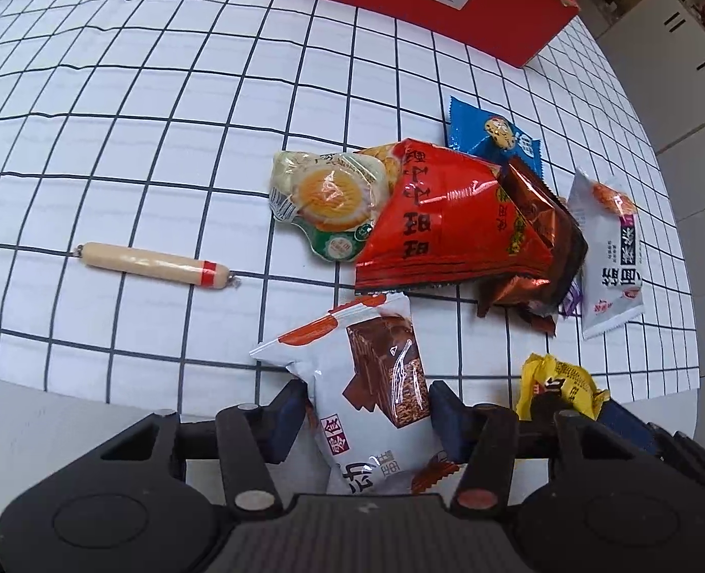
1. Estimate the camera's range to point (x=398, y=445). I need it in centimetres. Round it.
about 13cm
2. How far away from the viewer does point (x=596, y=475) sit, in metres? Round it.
about 0.06m
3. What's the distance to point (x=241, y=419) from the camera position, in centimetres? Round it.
about 9cm
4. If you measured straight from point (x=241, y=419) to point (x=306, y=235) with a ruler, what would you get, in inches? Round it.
about 5in
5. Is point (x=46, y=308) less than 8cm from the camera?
nope
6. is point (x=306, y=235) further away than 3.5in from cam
yep
